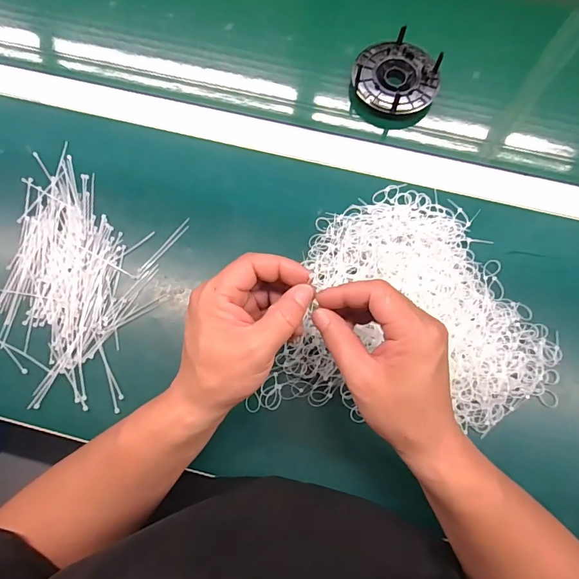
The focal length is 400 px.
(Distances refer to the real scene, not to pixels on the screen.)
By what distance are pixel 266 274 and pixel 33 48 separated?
0.484m

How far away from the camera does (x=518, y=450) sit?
1.229ft

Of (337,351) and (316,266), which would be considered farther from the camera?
(316,266)

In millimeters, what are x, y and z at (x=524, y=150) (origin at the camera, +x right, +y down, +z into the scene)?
(273, -161, 463)

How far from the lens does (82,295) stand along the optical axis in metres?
0.415

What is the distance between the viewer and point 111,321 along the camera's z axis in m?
0.410

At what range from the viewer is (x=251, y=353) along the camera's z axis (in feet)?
0.883

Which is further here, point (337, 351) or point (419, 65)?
point (419, 65)

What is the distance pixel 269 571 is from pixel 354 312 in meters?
0.179

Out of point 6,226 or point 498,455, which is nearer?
point 498,455

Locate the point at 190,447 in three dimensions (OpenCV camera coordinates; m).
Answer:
(-0.076, 0.122, 0.307)

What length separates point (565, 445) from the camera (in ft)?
1.240

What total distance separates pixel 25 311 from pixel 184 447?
0.808 feet

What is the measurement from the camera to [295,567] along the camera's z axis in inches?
10.20

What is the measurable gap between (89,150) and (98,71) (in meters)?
0.109

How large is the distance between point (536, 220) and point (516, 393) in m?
0.188

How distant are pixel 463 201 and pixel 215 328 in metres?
0.320

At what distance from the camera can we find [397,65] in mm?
474

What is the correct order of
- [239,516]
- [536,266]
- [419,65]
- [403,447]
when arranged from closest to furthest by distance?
[403,447] < [239,516] < [536,266] < [419,65]

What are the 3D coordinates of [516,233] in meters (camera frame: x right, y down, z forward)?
(0.246, -0.061, 0.432)

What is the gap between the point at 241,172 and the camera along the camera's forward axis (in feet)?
1.538

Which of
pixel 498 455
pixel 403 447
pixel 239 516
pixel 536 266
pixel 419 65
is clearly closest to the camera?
pixel 403 447

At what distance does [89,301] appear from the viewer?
0.414m
